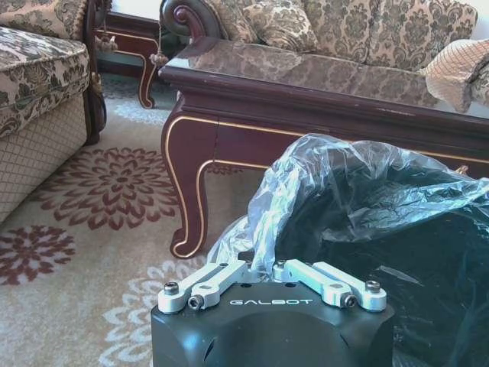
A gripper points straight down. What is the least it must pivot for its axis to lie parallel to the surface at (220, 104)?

11°

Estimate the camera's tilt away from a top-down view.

61°

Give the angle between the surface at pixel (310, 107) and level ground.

52°

